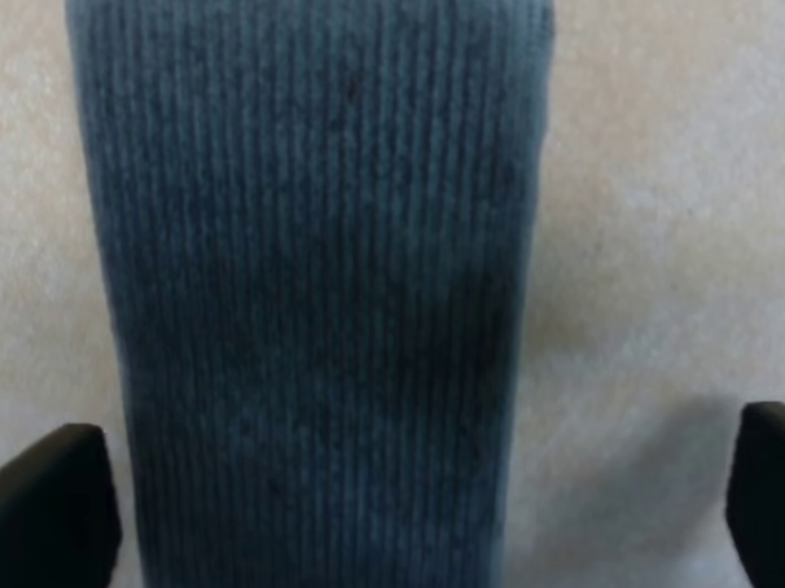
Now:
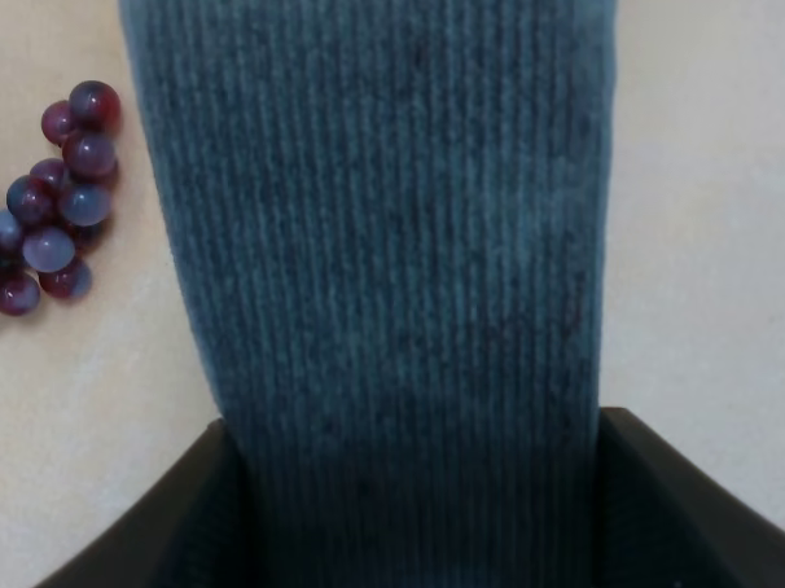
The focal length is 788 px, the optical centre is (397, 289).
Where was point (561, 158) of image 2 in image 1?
moved
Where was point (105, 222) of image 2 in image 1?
out of view
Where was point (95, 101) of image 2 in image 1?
out of view
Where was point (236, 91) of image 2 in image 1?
moved
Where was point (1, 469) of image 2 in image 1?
out of view
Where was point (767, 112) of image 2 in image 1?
out of view
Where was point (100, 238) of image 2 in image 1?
out of view
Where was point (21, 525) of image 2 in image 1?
out of view
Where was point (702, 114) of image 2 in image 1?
out of view
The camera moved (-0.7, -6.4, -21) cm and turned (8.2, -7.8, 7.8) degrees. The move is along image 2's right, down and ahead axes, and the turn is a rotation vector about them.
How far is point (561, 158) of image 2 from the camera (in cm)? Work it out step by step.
Match in image 1: it moved, so can't triangulate
Estimated depth ~ 9.2 cm
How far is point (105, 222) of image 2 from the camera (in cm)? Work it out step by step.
Match in image 1: out of view, so can't triangulate
Estimated depth ~ 32.9 cm
